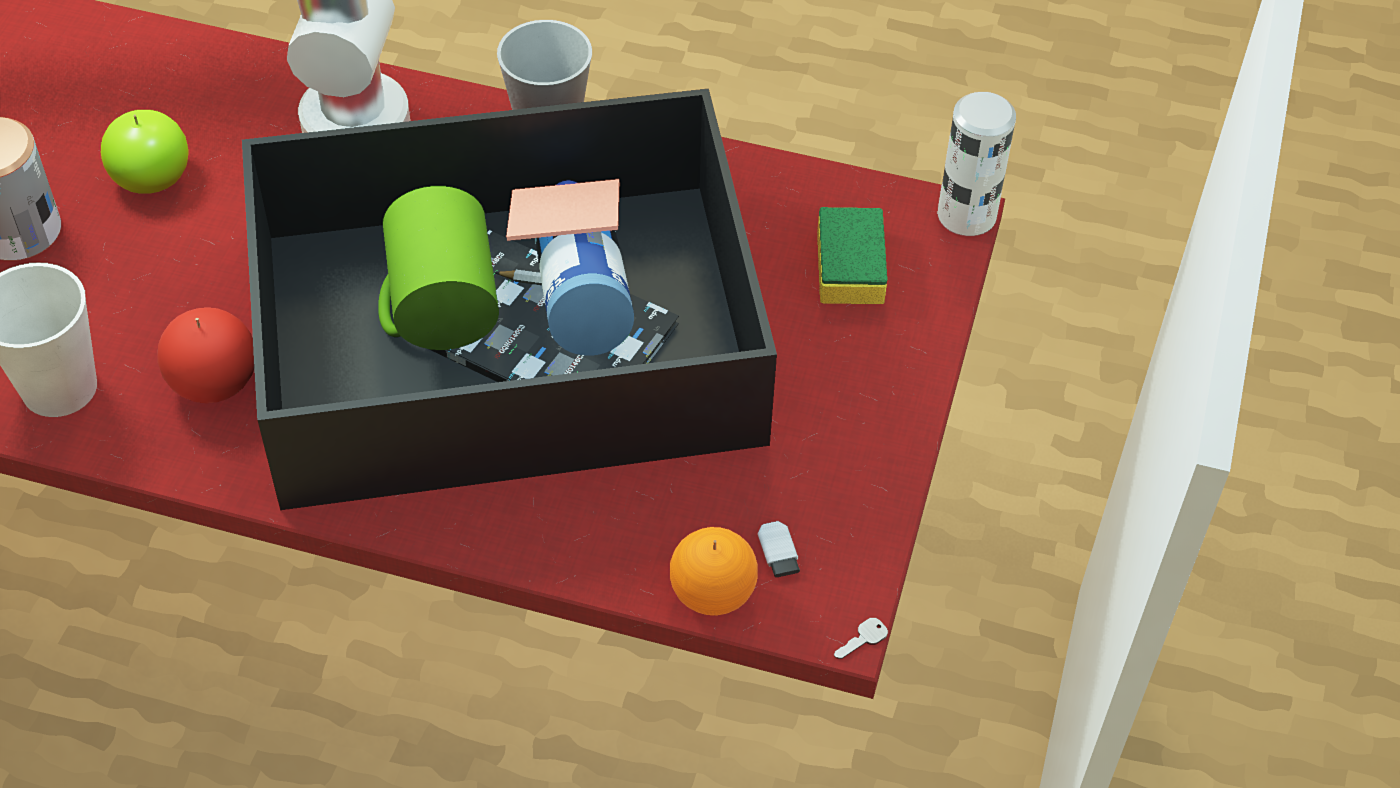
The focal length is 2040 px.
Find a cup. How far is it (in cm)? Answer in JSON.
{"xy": [544, 64], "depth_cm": 189.6}
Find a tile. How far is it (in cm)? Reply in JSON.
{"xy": [564, 210], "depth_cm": 170.1}
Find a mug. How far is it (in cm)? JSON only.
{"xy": [438, 270], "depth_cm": 165.5}
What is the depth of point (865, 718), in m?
2.22
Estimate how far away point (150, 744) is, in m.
2.18
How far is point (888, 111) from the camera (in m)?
2.79
